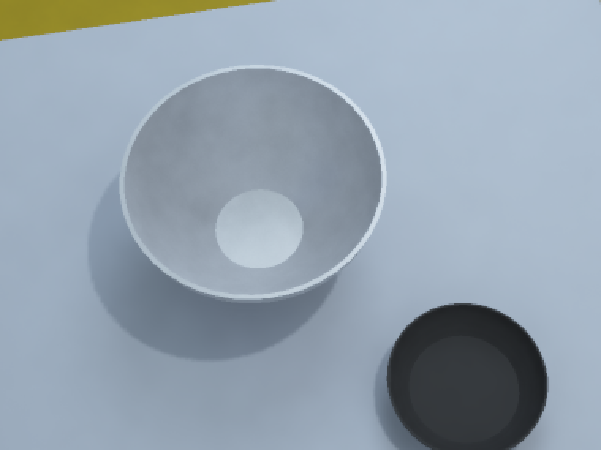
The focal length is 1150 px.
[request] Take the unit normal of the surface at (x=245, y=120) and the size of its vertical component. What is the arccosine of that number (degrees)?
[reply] 55
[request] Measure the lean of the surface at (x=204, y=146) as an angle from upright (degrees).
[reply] 38
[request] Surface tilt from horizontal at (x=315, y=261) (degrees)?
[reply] 50
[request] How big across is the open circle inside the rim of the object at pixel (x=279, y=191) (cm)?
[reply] 16.6
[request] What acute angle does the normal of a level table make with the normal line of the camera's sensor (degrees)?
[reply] 26
